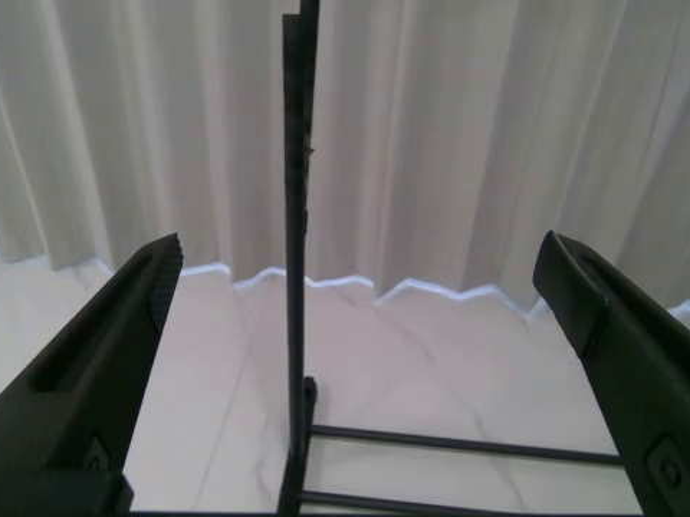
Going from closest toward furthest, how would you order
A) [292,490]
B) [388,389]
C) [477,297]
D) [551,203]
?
1. [292,490]
2. [388,389]
3. [551,203]
4. [477,297]

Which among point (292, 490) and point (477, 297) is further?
point (477, 297)

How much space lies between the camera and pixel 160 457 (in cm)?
83.6

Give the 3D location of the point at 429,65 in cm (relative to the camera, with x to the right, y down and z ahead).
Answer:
(19.4, -44.6, 109.0)

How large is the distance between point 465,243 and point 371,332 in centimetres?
35.7

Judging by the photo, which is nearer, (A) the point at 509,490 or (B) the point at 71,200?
(A) the point at 509,490

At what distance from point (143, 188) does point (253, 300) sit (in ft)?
1.45

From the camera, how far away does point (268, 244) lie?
4.451ft

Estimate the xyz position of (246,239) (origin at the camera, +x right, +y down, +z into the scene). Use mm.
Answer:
(-278, -54, 1312)

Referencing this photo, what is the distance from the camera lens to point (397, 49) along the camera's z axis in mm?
1065

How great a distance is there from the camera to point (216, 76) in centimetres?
110.3

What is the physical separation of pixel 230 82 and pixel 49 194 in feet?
2.00

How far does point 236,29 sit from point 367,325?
0.79 m

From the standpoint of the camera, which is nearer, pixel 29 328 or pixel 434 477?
pixel 434 477

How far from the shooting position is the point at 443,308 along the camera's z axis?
4.324 feet

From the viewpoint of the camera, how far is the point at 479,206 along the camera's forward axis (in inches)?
48.58

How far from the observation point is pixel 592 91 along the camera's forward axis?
1.07m

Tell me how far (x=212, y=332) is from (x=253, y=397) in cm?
24.4

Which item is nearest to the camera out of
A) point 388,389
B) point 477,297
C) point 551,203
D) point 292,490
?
point 292,490

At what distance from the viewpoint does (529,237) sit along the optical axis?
1264 mm

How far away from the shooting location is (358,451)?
2.905 ft

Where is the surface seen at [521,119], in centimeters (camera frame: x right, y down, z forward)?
(42.0, -33.1, 113.6)

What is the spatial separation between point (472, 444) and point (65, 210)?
120.5cm
